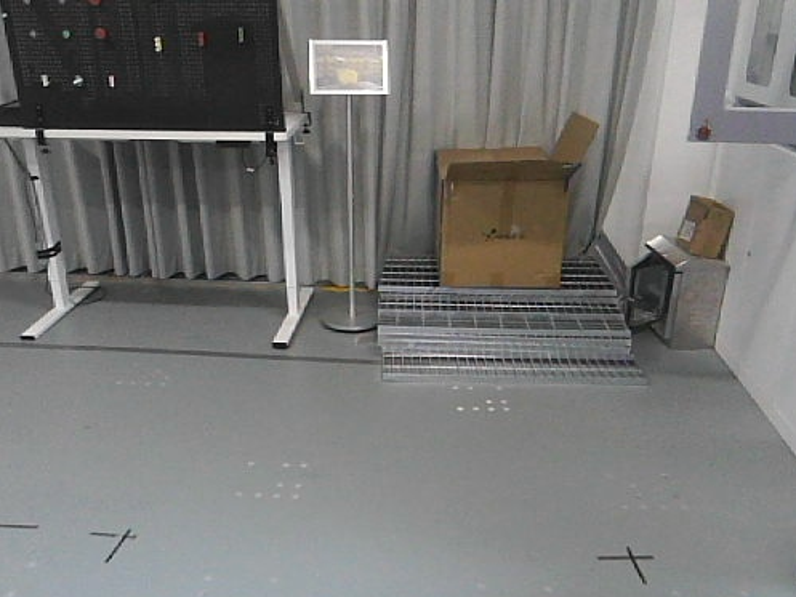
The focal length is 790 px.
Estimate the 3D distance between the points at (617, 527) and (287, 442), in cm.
103.2
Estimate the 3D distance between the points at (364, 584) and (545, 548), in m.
0.479
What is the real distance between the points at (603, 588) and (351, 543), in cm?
64.2
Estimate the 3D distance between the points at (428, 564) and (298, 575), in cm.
32.9
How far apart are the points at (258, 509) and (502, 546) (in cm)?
67.1
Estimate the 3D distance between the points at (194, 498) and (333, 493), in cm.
39.1
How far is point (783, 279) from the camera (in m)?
2.527
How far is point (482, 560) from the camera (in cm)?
204.3
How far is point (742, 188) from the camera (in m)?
2.983
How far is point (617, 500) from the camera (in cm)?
230.9
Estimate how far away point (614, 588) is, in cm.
197.4
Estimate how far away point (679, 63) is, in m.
3.238
